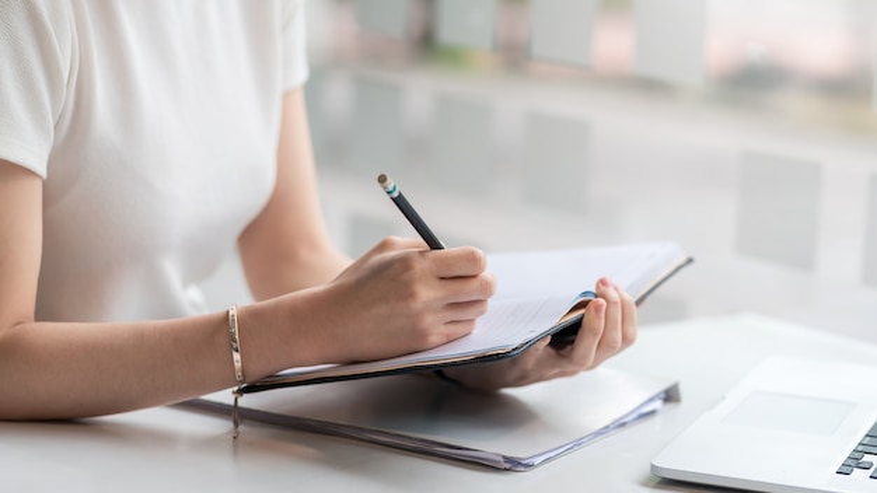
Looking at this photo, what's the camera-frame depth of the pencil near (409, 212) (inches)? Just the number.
46.5
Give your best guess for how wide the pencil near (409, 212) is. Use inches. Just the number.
0.3
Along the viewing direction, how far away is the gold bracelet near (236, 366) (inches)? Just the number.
48.0
